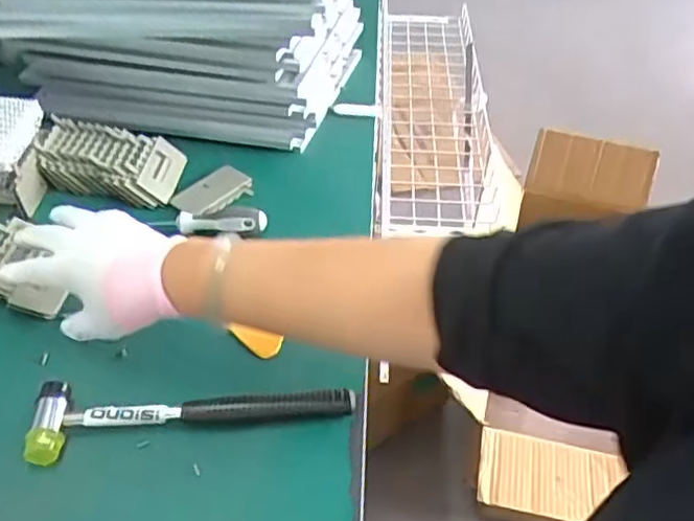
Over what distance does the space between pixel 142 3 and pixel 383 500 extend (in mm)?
959

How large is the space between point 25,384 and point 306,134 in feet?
1.356

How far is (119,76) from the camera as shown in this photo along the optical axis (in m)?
0.744

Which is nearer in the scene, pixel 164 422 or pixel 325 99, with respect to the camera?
pixel 164 422

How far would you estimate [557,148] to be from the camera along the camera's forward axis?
1.333m

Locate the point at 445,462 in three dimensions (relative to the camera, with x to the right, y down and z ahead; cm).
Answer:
(18.5, 38.0, 123.3)

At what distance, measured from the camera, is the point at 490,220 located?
1.066 m

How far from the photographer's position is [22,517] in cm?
47.2

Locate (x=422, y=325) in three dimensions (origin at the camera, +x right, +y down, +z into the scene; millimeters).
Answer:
(51, 44, 441)

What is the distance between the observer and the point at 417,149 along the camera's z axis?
3.961 ft

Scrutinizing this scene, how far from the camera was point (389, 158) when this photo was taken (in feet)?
3.667

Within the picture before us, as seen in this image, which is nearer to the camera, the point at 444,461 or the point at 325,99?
the point at 325,99

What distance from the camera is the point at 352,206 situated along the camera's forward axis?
110.6cm

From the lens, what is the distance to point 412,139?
120.7cm

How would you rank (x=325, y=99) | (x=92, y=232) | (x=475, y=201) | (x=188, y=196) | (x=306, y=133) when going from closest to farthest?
1. (x=92, y=232)
2. (x=188, y=196)
3. (x=306, y=133)
4. (x=325, y=99)
5. (x=475, y=201)

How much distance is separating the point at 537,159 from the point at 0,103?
1.004 metres

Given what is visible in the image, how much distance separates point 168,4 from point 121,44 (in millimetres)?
87

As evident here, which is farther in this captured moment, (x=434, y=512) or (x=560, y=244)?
(x=434, y=512)

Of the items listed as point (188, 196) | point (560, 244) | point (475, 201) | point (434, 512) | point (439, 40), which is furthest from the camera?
point (439, 40)

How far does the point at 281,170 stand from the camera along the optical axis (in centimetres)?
101.6

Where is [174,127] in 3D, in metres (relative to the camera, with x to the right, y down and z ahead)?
(-0.208, -0.160, 0.796)

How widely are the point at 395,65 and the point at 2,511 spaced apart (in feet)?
4.138

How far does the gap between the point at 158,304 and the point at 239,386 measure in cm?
13.4
